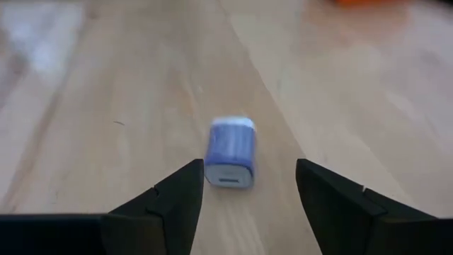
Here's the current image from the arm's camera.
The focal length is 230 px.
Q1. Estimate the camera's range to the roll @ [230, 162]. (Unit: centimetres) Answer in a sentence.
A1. The roll @ [230, 162] appears at a camera distance of 12.4 centimetres.

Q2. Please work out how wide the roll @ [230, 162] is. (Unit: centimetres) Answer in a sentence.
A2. To fit around the roll @ [230, 162], the fingers should spread 2.7 centimetres.

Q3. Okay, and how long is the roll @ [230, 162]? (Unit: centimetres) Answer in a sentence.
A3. The estimated length of the roll @ [230, 162] is 4.3 centimetres.

